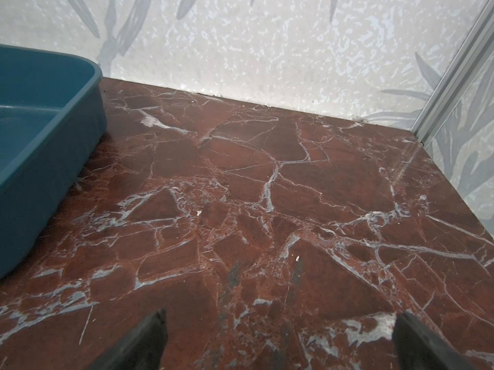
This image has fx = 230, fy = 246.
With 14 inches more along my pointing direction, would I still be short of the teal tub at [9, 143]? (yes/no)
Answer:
No
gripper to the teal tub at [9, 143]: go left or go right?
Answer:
Left
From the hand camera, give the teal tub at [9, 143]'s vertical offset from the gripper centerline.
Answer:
Up: 0.9 inches
